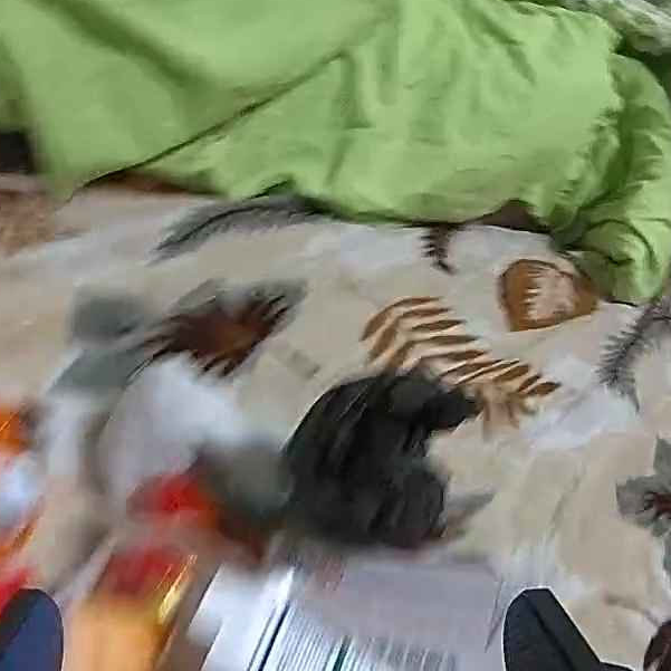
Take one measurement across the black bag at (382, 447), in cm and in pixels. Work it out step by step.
Real size: about 6.3 cm
Edge pixels: (381, 370), (385, 548)
Size in pixels = sqrt((385 - 381)^2 + (548 - 370)^2) = 178 px
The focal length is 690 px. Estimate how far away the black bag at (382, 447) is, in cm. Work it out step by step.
Depth = focal length * real size / size in pixels = 690 * 6.3 / 178 = 24.4 cm
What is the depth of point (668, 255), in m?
0.617
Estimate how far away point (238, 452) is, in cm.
28.4
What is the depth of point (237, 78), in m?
0.488
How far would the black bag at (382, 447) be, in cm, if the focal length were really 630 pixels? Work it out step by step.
Depth = focal length * real size / size in pixels = 630 * 6.3 / 178 = 22.3 cm
